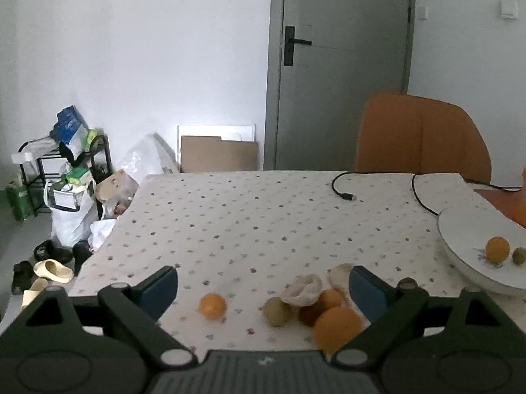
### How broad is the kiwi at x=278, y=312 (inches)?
1.1

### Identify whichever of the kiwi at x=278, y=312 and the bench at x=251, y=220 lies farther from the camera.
bench

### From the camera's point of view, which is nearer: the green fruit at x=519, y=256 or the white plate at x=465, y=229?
green fruit

